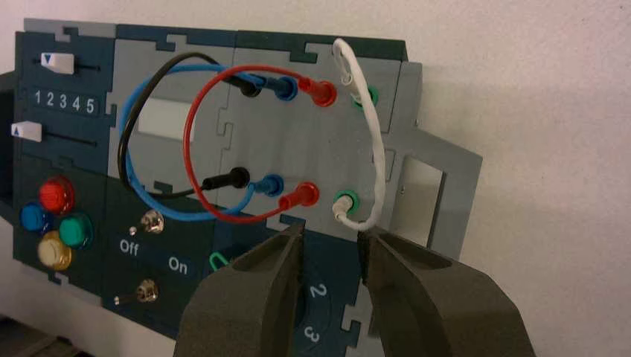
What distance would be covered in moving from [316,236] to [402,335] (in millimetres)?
85

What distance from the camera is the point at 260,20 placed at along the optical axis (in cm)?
25.9

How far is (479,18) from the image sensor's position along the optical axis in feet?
0.71

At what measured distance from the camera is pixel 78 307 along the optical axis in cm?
39.7

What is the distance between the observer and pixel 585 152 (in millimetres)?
205

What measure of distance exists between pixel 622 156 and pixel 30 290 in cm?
64.3

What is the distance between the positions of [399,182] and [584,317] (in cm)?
17.6

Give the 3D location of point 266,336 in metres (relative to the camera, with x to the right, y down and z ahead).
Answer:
(-0.010, 0.035, 0.071)

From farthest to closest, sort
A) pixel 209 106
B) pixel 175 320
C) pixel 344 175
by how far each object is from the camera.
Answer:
pixel 175 320 → pixel 209 106 → pixel 344 175

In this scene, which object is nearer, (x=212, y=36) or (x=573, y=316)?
(x=212, y=36)

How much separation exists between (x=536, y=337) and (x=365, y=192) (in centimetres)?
18.0

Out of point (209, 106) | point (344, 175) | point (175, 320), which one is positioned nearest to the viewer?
point (344, 175)

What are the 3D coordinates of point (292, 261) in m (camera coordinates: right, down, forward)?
(-0.006, 0.028, 0.108)

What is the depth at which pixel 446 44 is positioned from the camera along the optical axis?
226 mm

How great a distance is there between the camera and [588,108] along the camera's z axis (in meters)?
0.20

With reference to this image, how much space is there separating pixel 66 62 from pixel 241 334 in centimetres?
25.4

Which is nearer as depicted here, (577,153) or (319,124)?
(319,124)

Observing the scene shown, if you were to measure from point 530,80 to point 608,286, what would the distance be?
0.15 metres

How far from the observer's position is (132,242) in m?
0.23

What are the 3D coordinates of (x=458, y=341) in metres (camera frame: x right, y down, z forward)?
(0.032, 0.035, 0.068)

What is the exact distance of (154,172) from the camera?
0.718ft

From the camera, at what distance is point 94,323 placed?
39.0 centimetres

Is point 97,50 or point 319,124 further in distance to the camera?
point 97,50
